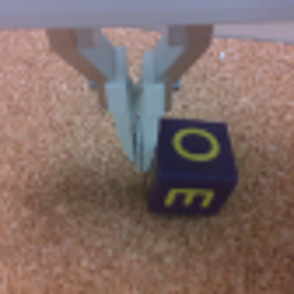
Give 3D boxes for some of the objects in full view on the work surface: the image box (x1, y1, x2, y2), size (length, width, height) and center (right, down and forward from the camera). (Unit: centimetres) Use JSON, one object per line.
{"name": "dark purple cube", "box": [147, 119, 238, 217], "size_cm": [3.9, 3.4, 3.8], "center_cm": [2.1, 1.2, 18.0]}

